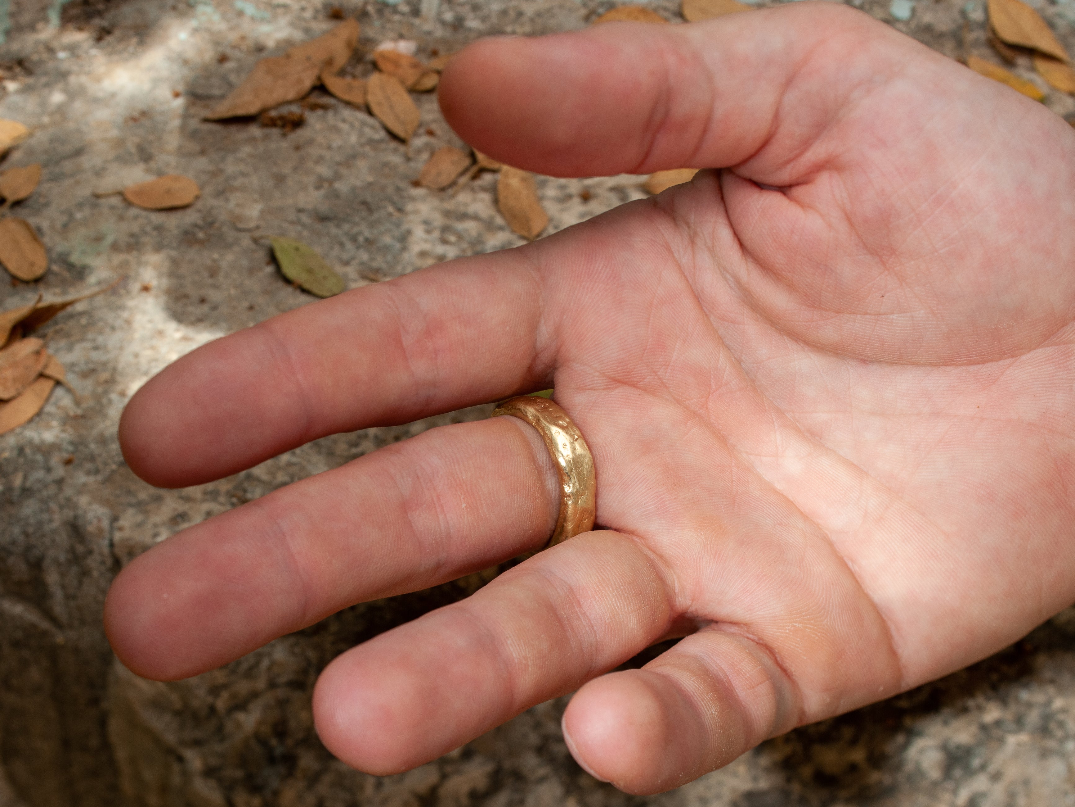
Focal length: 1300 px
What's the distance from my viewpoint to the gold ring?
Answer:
~18.9 cm
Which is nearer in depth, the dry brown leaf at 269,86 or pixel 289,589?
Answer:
pixel 289,589
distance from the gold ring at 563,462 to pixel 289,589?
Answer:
~4.4 cm
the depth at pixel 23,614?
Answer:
~21.9 cm
